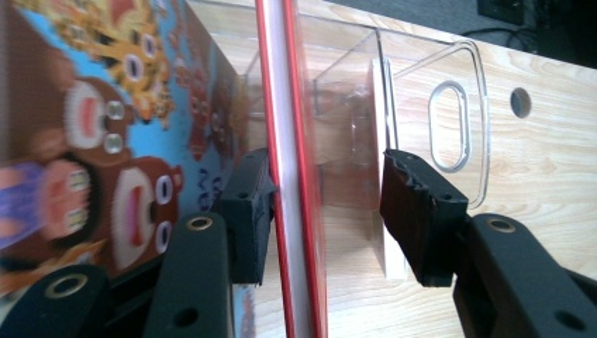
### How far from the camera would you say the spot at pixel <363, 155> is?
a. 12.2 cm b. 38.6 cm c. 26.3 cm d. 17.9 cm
c

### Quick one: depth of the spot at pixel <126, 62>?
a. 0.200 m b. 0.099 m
b

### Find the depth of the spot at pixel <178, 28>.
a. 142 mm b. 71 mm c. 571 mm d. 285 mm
a

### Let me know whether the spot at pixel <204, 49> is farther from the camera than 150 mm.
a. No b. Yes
b

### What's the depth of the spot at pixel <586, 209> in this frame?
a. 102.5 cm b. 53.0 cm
b

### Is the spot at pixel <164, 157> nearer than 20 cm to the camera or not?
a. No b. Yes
b

